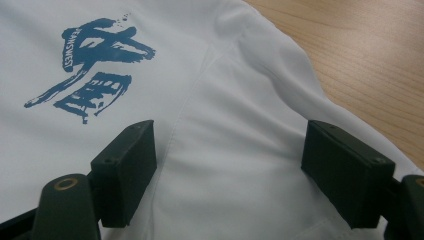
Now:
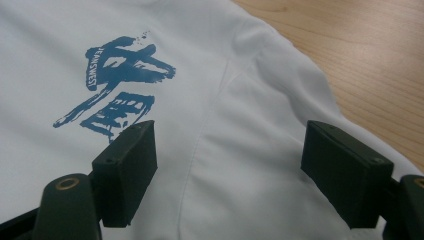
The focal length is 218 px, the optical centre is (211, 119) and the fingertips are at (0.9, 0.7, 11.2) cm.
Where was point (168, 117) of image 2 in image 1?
[146, 98]
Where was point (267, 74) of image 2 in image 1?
[249, 56]
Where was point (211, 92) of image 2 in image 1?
[192, 73]
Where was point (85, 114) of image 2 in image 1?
[60, 95]
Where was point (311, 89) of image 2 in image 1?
[294, 69]
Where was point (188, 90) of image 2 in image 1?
[167, 71]
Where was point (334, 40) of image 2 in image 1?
[319, 25]
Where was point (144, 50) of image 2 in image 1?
[124, 32]
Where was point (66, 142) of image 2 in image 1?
[39, 123]
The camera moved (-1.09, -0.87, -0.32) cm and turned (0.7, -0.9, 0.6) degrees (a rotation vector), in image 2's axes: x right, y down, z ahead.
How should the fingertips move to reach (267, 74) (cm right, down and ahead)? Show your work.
In image 1: (249, 56)
Lens distortion: small
Corrected for the turn = (249, 56) rotated by (-0.7, 0.9, -0.6) degrees = (252, 58)
Shift in y = 58 - 74 = -16 px
Pixels from centre = 58 - 119 = -61 px
Depth = (focal length × move down - pixels from centre × move ahead) / shift = (218 × (-0.87) - (-61) × (-0.32)) / (-16) = (-189.66 - 19.52) / (-16) = -209.18 / (-16) = 13.1 cm
Right of the camera = (x - centre x) × depth / focal length = (267 - 211) × 13.1 / 218 = 3.4 cm
Down from the camera = (y - centre y) × depth / focal length = (74 - 119) × 13.1 / 218 = -2.7 cm
Offset = (right, down, depth) - fingertips = (3.4, -2.7, 13.1) - (0.9, 0.7, 11.2) = (2.5, -3.4, 1.9) cm
Would closing now pinch that exact spot? no
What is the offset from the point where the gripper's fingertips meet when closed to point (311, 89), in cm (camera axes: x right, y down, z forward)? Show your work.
In image 1: (294, 69)
Lens distortion: small
Corrected for the turn = (294, 69) rotated by (-0.7, 0.9, -0.6) degrees = (297, 71)
Shift in y = 71 - 89 = -18 px
Pixels from centre = 71 - 119 = -48 px
Depth = (focal length × move down - pixels from centre × move ahead) / shift = (218 × (-0.87) - (-48) × (-0.32)) / (-18) = (-189.66 - 15.36) / (-18) = -205.02 / (-18) = 11.4 cm
Right of the camera = (x - centre x) × depth / focal length = (311 - 211) × 11.4 / 218 = 5.2 cm
Down from the camera = (y - centre y) × depth / focal length = (89 - 119) × 11.4 / 218 = -1.6 cm
Offset = (right, down, depth) - fingertips = (5.2, -1.6, 11.4) - (0.9, 0.7, 11.2) = (4.3, -2.3, 0.2) cm
Would closing now pinch that exact spot? no
